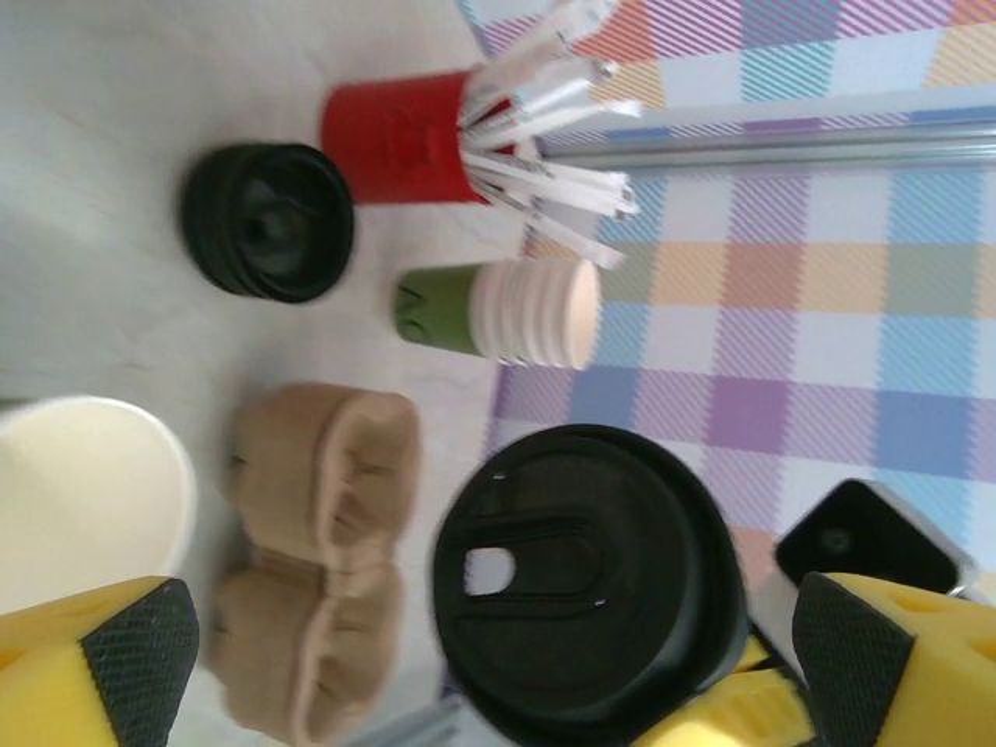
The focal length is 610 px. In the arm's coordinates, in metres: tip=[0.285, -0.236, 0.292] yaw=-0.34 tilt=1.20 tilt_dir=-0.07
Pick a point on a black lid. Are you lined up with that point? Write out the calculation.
Black lid: at (617, 621)
Spot straight below the gripper: left of the picture
Gap right in the picture ≈ 0.057 m
Gap up in the picture ≈ -0.036 m
Picture right, in the arm's axes = (cos(yaw), sin(yaw)) = (cos(-0.34), sin(-0.34)) = (0.943, -0.333)
Picture up, in the arm's axes = (-sin(yaw), cos(yaw)) = (0.333, 0.943)
Move = gap right * picture right + gap up * picture up = 0.057 * (0.943, -0.333) + (-0.036) * (0.333, 0.943) = (0.042, -0.053) m
Target = tip + move = (0.285, -0.236) + (0.042, -0.053) = (0.327, -0.289) m
Length of the move = sqrt(0.042^2 + (-0.053)^2) = 0.068 m
Lined up (within 0.02 m)? 0.068 >= 0.02, so no
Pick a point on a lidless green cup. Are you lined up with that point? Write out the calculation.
Lidless green cup: at (433, 296)
Spot straight below the gripper: left of the picture
Gap right in the picture ≈ 0.370 m
Gap up in the picture ≈ 0.014 m
Picture right, in the arm's axes = (cos(yaw), sin(yaw)) = (cos(-0.34), sin(-0.34)) = (0.943, -0.333)
Picture up, in the arm's axes = (-sin(yaw), cos(yaw)) = (0.333, 0.943)
Move = gap right * picture right + gap up * picture up = 0.370 * (0.943, -0.333) + 0.014 * (0.333, 0.943) = (0.354, -0.110) m
Target = tip + move = (0.285, -0.236) + (0.354, -0.110) = (0.639, -0.346) m
Length of the move = sqrt(0.354^2 + (-0.110)^2) = 0.371 m
Lined up (within 0.02 m)? 0.371 >= 0.02, so no
